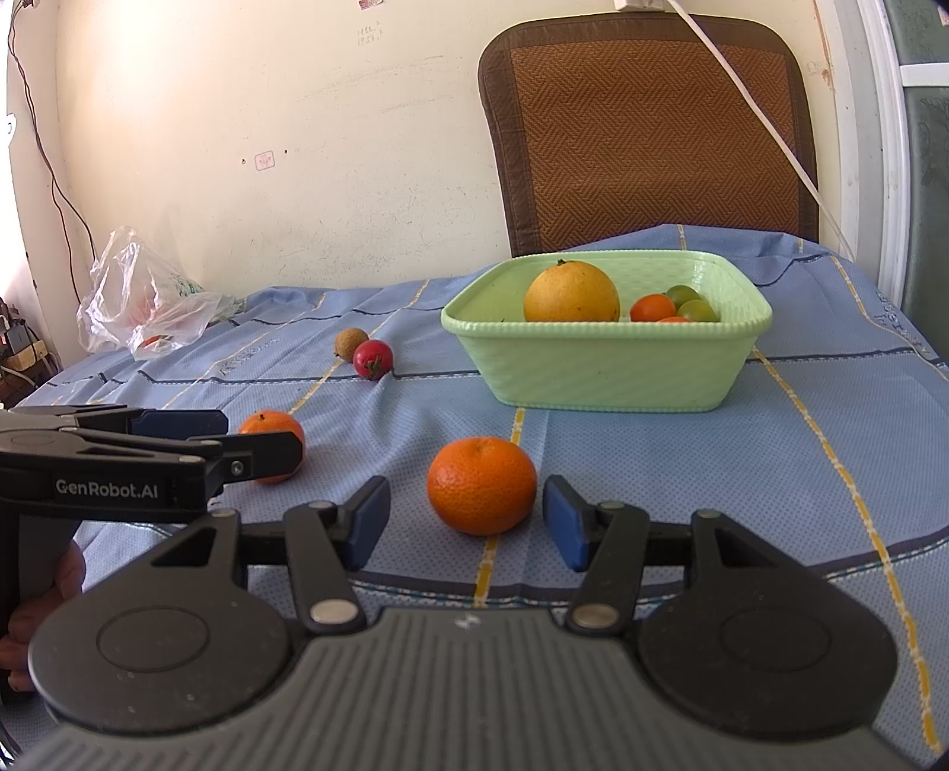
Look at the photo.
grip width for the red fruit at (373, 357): 2.7 centimetres
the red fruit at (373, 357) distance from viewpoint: 29.2 centimetres
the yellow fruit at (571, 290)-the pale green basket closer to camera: the pale green basket
